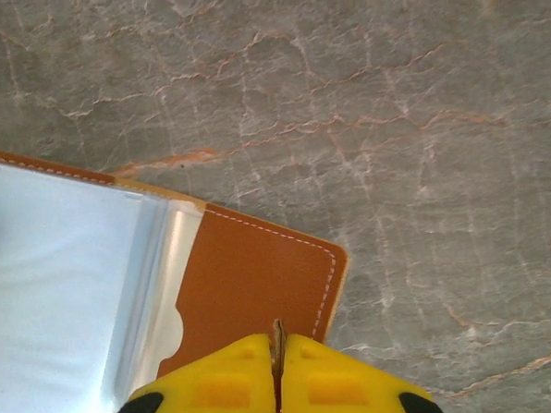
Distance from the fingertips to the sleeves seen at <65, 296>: 89 millimetres.
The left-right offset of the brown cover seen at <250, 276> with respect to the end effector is 12 millimetres to the left.
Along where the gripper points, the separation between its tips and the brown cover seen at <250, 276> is 48 millimetres.
